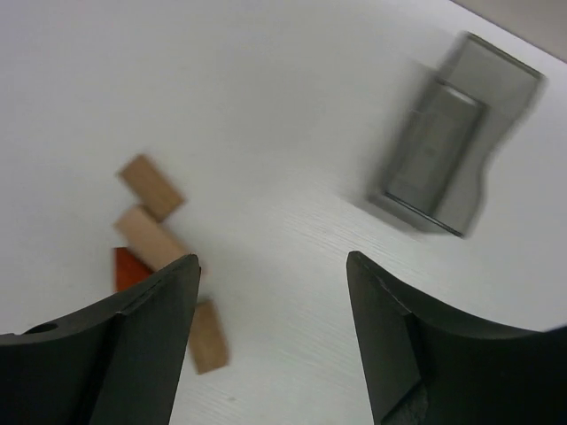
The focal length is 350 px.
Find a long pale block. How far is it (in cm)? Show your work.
Location: (154, 245)
Edges: (135, 254), (162, 227)
Apparent size = √((162 - 135)² + (254 - 227)²) = 38 px
Real size ≈ 3.3 cm
Depth = focal length · real size / apparent size = 350 · 3.3 / 38 = 30.4 cm
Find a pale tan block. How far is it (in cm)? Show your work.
Location: (160, 198)
Edges: (130, 163), (172, 212)
Apparent size = √((172 - 130)² + (212 - 163)²) = 65 px
Real size ≈ 6.0 cm
Depth = focal length · real size / apparent size = 350 · 6.0 / 65 = 32.3 cm
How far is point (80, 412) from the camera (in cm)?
6.7
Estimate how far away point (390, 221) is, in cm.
34.0
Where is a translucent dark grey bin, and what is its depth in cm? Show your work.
Location: (483, 88)
Edges: (410, 113), (489, 152)
Apparent size = √((489 - 410)² + (152 - 113)²) = 88 px
Real size ≈ 8.4 cm
Depth = focal length · real size / apparent size = 350 · 8.4 / 88 = 33.4 cm
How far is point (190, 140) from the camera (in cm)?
33.3
